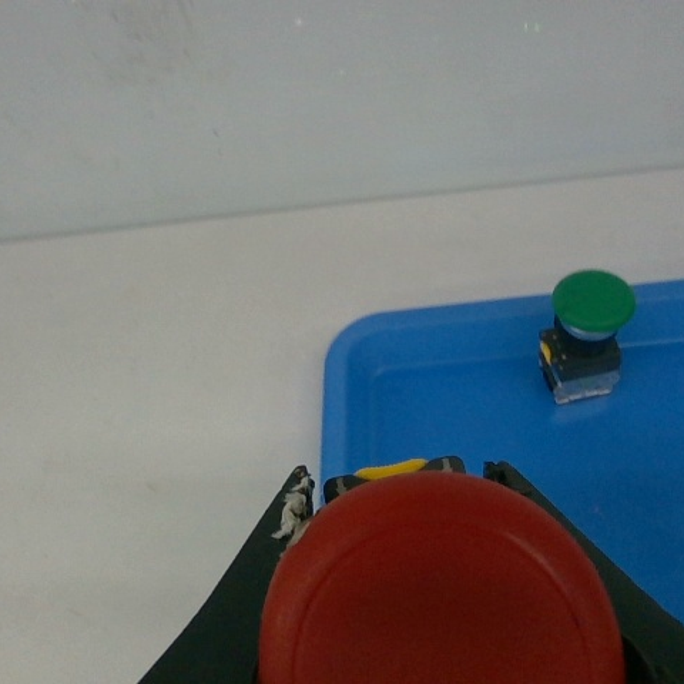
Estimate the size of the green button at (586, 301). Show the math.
Physical size ≈ 3.7 cm
Edge pixels: (553, 301), (634, 301)
Size in the image = 634 − 553 = 81 px
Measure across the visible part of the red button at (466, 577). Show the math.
Physical size ≈ 3.5 cm
Edge pixels: (272, 577), (599, 577)
Size in the image = 599 − 272 = 327 px
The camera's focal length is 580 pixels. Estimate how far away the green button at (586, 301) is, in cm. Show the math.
Depth = focal length × physical size / size in the image = 580 × 3.7 / 81 = 26.5 cm
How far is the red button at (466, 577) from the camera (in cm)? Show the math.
Depth = focal length × physical size / size in the image = 580 × 3.5 / 327 = 6.2 cm
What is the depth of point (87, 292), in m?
0.468
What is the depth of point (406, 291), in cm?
40.6
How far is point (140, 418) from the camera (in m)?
0.381
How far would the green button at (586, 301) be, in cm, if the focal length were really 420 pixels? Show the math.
Depth = focal length × physical size / size in the image = 420 × 3.7 / 81 = 19.2 cm
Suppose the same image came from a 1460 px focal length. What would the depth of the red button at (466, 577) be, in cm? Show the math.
Depth = focal length × physical size / size in the image = 1460 × 3.5 / 327 = 15.6 cm
